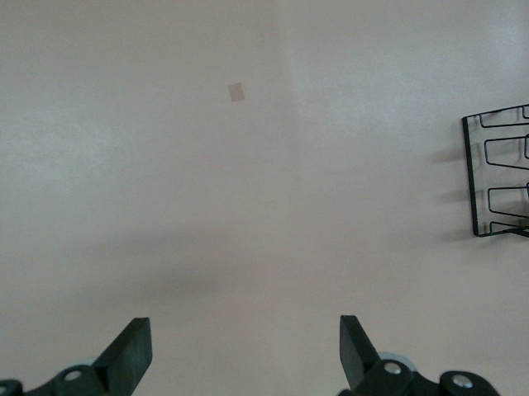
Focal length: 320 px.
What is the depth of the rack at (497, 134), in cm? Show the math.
True size ≈ 23.1 cm
Edge pixels: (495, 110), (495, 234)
Size in pixels = 234 − 110 = 124 px
Distance from the camera = focal length × true size / size in pixels = 320 × 23.1 / 124 = 59.6 cm
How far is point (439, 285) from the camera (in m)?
0.62
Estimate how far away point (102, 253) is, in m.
0.61
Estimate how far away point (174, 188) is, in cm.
59.4
